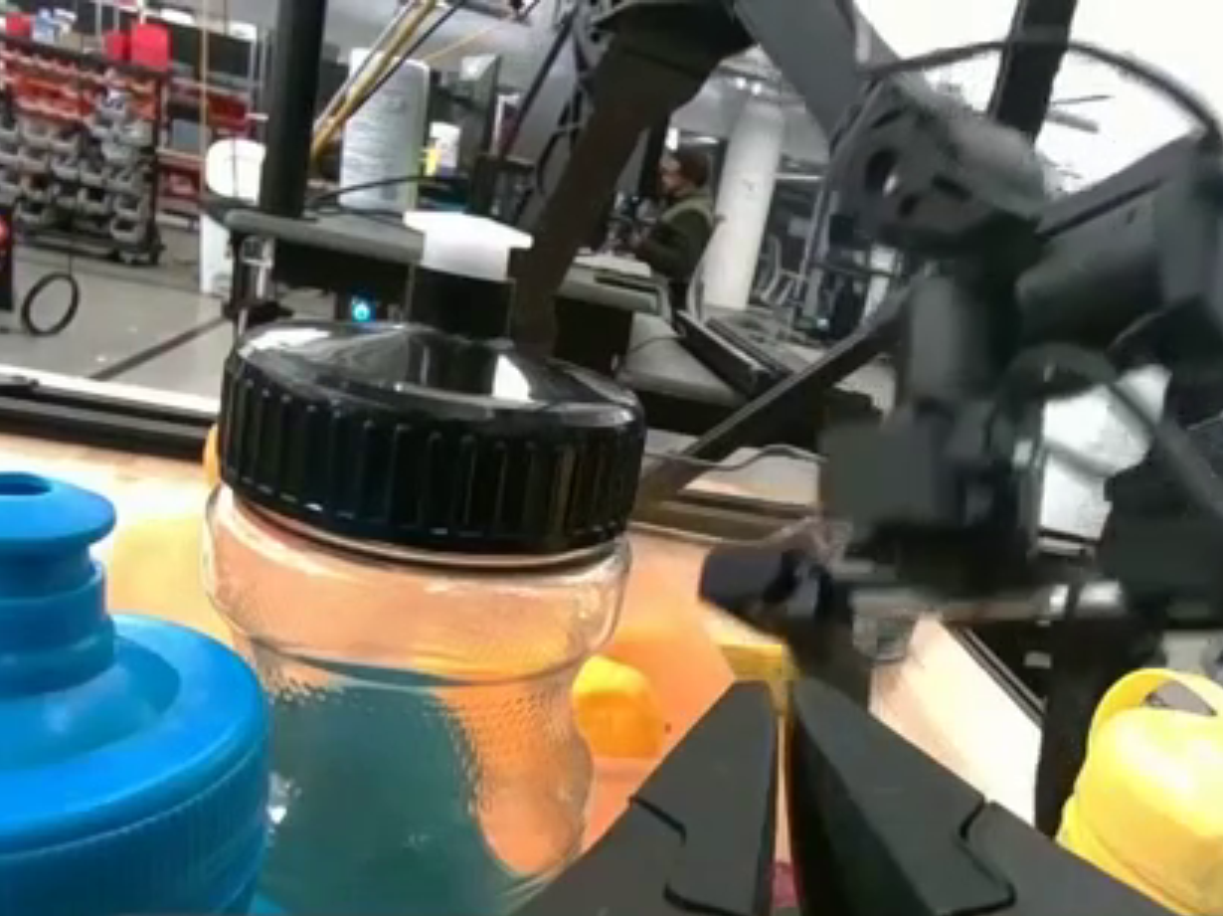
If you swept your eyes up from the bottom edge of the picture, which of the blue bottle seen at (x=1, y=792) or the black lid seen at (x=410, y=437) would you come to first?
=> the blue bottle
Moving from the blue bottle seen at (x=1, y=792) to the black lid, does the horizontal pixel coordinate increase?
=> yes
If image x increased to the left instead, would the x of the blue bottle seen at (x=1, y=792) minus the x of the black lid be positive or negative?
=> positive
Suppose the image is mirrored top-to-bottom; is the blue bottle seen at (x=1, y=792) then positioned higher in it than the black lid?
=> yes
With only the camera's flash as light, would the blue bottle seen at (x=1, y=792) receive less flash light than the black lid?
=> no
